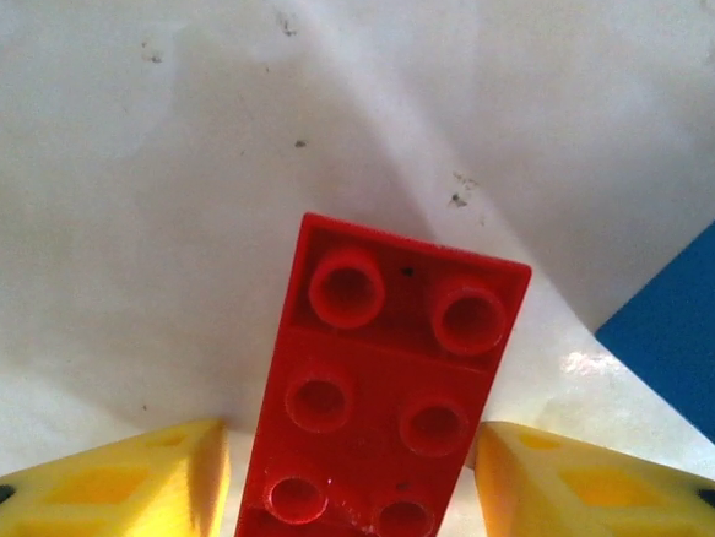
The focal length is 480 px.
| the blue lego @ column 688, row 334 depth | 7.2 centimetres |
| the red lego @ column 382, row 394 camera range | 7.5 centimetres |
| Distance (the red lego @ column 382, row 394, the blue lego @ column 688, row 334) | 4.7 centimetres |
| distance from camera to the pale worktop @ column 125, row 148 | 7.8 centimetres |
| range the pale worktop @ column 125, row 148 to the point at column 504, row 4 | 6.4 centimetres |
